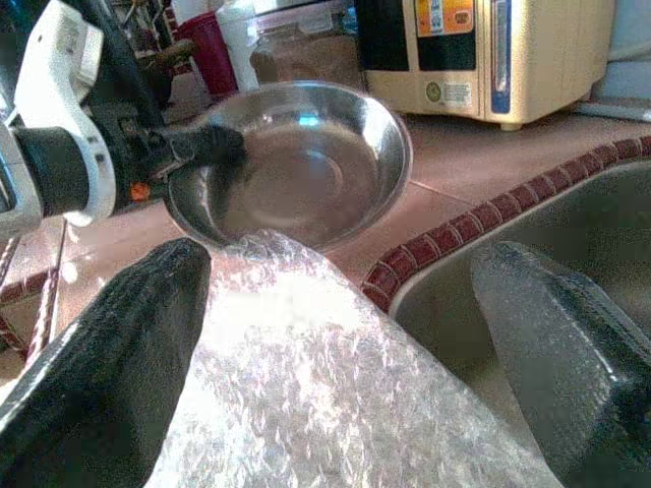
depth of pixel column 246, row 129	0.287 meters
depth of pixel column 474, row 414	0.123 meters
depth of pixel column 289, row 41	0.448 meters
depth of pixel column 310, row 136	0.285 meters
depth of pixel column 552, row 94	0.355 meters
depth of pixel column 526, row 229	0.298 meters
